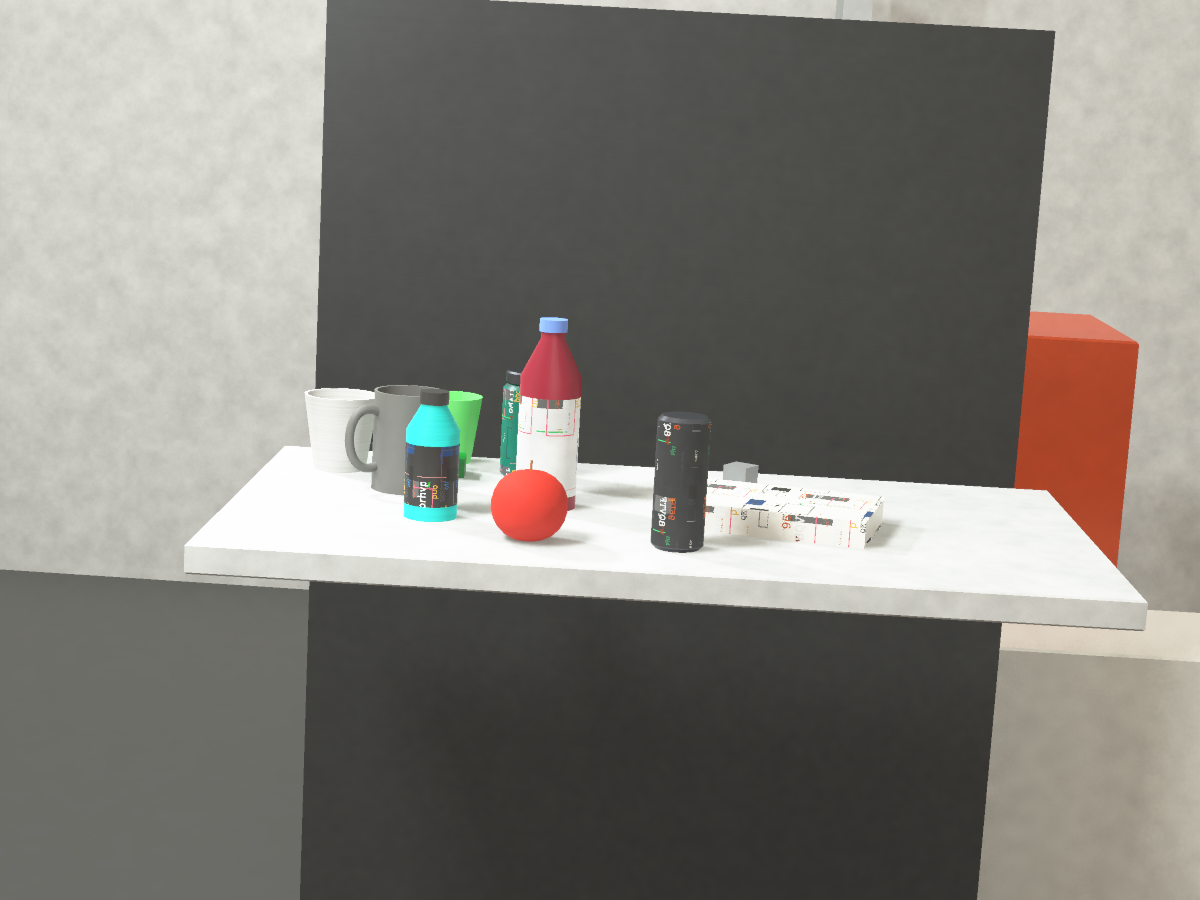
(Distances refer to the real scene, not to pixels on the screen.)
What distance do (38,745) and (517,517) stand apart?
216.3cm

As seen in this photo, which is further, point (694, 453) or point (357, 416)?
point (357, 416)

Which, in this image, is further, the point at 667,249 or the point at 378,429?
the point at 667,249

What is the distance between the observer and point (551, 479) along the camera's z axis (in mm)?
2102

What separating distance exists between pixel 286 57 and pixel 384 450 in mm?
2875

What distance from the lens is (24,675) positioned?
4384 millimetres

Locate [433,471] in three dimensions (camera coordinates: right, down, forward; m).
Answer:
(-0.170, 0.022, 2.171)

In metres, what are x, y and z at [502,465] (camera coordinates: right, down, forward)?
(-0.111, 0.018, 2.424)

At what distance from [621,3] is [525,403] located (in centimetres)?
284.7

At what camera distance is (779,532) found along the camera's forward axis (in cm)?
218.7

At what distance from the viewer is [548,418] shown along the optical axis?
2.24m

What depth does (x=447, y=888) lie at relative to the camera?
9.685 ft

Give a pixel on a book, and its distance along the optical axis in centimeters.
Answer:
(792, 513), 218.3 centimeters

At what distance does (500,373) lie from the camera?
9.259 ft

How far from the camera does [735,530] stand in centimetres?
219.9

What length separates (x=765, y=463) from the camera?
111.51 inches

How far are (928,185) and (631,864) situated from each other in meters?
1.01

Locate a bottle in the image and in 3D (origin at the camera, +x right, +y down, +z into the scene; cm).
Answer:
(432, 460), at (-17.1, 1.1, 216.9)
